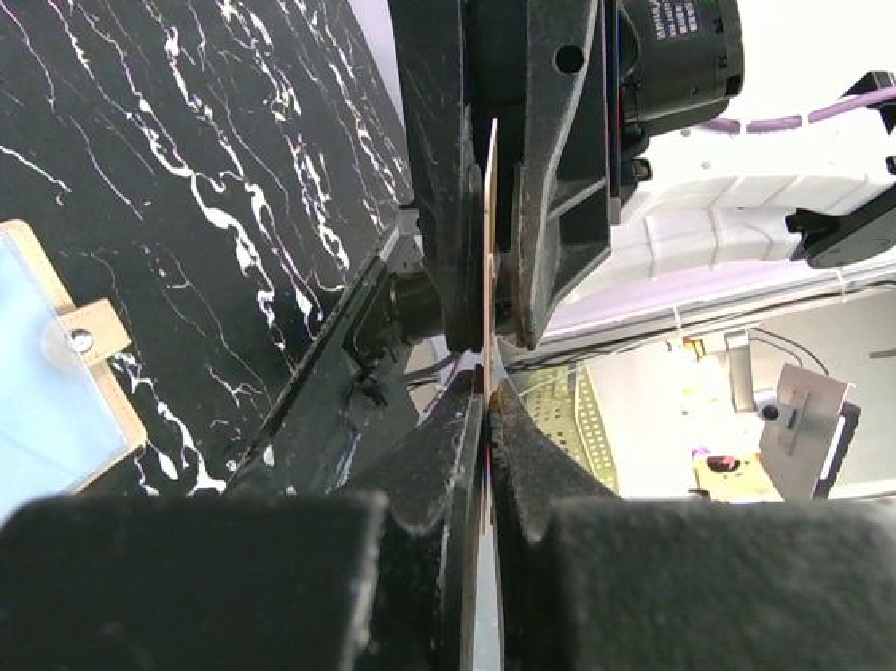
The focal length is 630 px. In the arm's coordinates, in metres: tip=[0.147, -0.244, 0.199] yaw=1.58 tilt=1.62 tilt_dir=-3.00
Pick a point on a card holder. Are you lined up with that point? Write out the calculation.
Card holder: at (67, 425)
Where the gripper would land if lowered vertically: left of the picture
Gap right in the picture ≈ 0.013 m
Gap up in the picture ≈ 0.045 m
Picture right, in the arm's axes = (cos(yaw), sin(yaw)) = (cos(1.58), sin(1.58)) = (-0.009, 1.000)
Picture up, in the arm's axes = (-sin(yaw), cos(yaw)) = (-1.000, -0.009)
Move = gap right × picture right + gap up × picture up = 0.013 × (-0.009, 1.000) + 0.045 × (-1.000, -0.009) = (-0.045, 0.013) m
Goal = tip + move = (0.147, -0.244) + (-0.045, 0.013) = (0.102, -0.231) m
Distance to move = √((-0.045)² + 0.013²) = 0.047 m
Lined up (within 0.02 m)? 0.047 ≥ 0.02, so no
